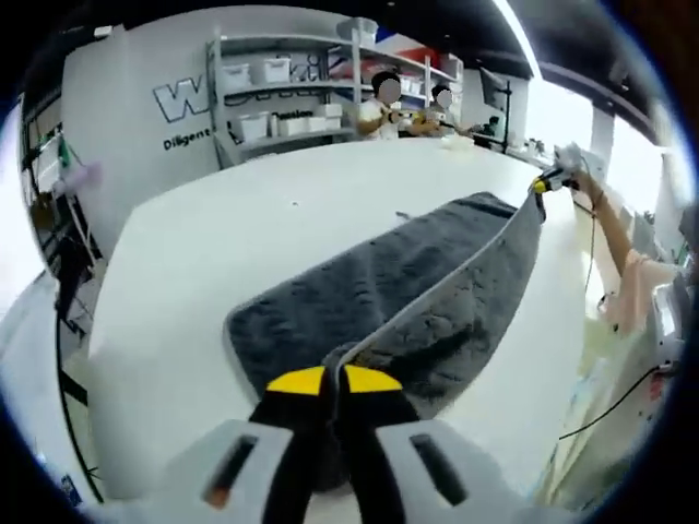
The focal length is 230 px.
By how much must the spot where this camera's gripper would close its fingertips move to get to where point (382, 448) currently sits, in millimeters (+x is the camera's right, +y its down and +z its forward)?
(14, 4, -74)

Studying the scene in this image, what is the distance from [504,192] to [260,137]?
2.126 m

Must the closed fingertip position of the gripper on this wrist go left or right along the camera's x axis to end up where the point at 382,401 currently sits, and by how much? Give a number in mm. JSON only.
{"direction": "right", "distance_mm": 18}

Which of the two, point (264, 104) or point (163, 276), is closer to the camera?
point (163, 276)

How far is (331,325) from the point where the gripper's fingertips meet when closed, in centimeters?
10.5

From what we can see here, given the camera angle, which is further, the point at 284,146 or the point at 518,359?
the point at 284,146

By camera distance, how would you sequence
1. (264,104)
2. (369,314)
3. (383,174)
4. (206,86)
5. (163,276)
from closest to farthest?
(369,314)
(163,276)
(383,174)
(206,86)
(264,104)

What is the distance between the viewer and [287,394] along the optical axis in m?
0.081

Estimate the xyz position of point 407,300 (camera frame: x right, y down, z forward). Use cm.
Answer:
(7.5, 4.5, 25.4)

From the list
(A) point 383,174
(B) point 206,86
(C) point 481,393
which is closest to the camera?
(C) point 481,393

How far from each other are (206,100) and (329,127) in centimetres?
139.8

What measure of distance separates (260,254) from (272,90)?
266.1 centimetres

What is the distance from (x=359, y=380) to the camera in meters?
0.093

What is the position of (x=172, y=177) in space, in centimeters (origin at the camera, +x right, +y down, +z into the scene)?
(-177.7, -88.0, 178.3)

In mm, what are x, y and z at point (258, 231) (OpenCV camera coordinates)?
(-153, -54, 395)

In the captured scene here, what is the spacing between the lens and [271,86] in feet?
4.872

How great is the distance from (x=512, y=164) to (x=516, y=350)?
4.650ft

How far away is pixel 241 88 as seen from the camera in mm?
1387

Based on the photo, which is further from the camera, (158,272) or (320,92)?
(320,92)

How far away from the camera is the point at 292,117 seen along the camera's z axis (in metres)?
2.368

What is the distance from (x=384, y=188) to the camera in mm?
544

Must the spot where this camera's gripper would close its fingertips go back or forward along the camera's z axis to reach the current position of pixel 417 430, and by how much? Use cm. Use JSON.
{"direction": "back", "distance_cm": 6.8}

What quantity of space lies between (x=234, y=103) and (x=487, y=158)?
2435 mm

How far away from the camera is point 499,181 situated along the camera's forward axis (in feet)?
2.213

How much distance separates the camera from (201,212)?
489mm

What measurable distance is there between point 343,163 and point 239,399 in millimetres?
751

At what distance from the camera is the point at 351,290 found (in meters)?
0.268
